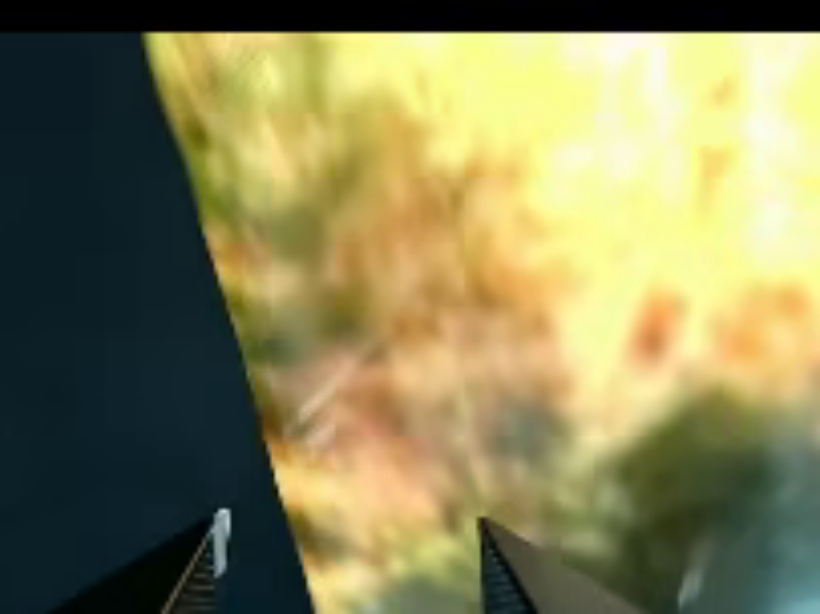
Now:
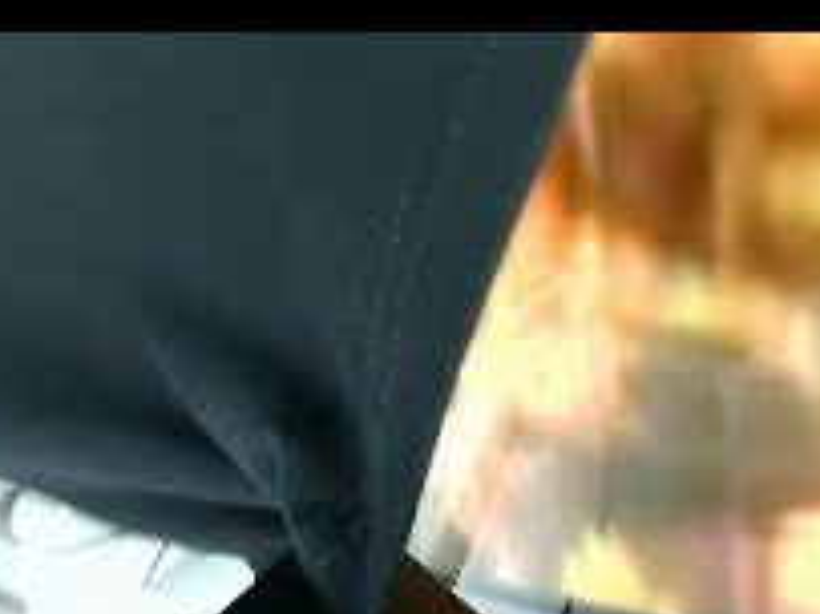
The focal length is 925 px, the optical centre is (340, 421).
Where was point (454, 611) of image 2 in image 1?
on the gripper
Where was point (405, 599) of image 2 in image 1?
on the gripper
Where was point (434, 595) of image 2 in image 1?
on the gripper
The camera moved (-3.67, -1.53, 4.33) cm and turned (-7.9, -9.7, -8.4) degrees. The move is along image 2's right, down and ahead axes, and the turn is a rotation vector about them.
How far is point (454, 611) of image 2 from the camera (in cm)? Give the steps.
In image 1: it moves with the camera, so can't triangulate
Depth ≈ 15.1 cm
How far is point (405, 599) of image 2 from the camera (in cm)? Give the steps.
In image 1: it moves with the camera, so can't triangulate
Depth ≈ 15.6 cm
